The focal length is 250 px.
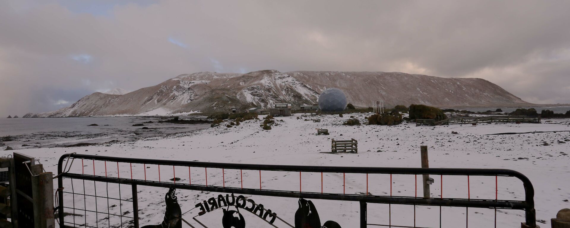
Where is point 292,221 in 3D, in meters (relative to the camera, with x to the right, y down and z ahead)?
(0.15, 2.25, 5.31)

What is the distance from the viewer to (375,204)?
20.2 ft

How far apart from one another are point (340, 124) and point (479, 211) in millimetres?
24807

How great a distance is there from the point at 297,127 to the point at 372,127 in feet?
27.4

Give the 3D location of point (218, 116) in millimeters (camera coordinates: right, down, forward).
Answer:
(-17059, 649, 65000)

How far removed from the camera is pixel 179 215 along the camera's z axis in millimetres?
3314

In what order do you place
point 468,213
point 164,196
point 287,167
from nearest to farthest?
point 287,167 < point 468,213 < point 164,196

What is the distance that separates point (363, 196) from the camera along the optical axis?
2590 mm

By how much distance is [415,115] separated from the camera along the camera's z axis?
28406 mm

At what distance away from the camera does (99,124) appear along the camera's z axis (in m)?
69.7

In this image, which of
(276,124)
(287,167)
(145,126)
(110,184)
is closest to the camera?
(287,167)

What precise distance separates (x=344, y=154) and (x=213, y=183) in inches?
282

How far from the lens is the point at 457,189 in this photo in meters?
7.20

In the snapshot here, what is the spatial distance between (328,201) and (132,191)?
14.7 feet

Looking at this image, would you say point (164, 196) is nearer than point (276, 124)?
Yes

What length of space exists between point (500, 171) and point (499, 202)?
0.27 meters

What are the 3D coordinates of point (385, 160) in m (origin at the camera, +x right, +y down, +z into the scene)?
(4.50, 2.06, 11.29)

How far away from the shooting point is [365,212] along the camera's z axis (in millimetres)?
2617

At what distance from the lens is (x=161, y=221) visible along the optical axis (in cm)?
524

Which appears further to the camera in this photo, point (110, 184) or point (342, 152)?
point (342, 152)

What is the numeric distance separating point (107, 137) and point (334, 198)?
39.3m

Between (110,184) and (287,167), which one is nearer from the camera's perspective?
(287,167)

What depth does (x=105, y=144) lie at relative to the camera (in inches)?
930
